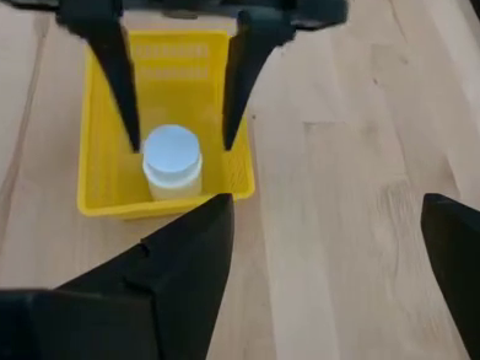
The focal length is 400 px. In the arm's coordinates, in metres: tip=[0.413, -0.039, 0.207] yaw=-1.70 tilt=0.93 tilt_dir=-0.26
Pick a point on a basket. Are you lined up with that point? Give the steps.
Basket: at (103, 183)
Spot straight below the gripper: (252, 320)
Offset right in the picture: about -0.116 m
Offset up in the picture: about 0.085 m
Picture right, in the arm's axes = (cos(yaw), sin(yaw)) = (cos(-1.70), sin(-1.70)) = (-0.129, -0.992)
Picture up, in the arm's axes = (-sin(yaw), cos(yaw)) = (0.992, -0.129)
Move = offset right * picture right + offset up * picture up = -0.116 * (-0.129, -0.992) + 0.085 * (0.992, -0.129) = (0.099, 0.104) m
Target = tip + move = (0.413, -0.039) + (0.099, 0.104) = (0.512, 0.065) m
Distance to move = sqrt(0.099^2 + 0.104^2) = 0.144 m
Lined up (within 0.02 m)? 0.144 >= 0.02, so no
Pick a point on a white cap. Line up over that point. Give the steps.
White cap: at (172, 159)
Spot straight below the gripper: (252, 320)
Offset right in the picture: about -0.062 m
Offset up in the picture: about 0.082 m
Picture right, in the arm's axes = (cos(yaw), sin(yaw)) = (cos(-1.70), sin(-1.70)) = (-0.129, -0.992)
Picture up, in the arm's axes = (-sin(yaw), cos(yaw)) = (0.992, -0.129)
Move = offset right * picture right + offset up * picture up = -0.062 * (-0.129, -0.992) + 0.082 * (0.992, -0.129) = (0.089, 0.051) m
Target = tip + move = (0.413, -0.039) + (0.089, 0.051) = (0.502, 0.012) m
Distance to move = sqrt(0.089^2 + 0.051^2) = 0.103 m
Lined up to begin with (within 0.02 m)? 0.103 >= 0.02, so no
